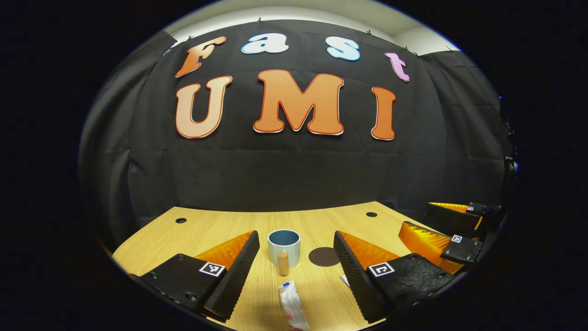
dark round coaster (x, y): column 324, row 256
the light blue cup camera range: 0.277 meters
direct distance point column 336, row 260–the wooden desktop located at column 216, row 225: 0.446 meters
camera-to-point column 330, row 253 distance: 0.354 meters
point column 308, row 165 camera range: 0.600 meters
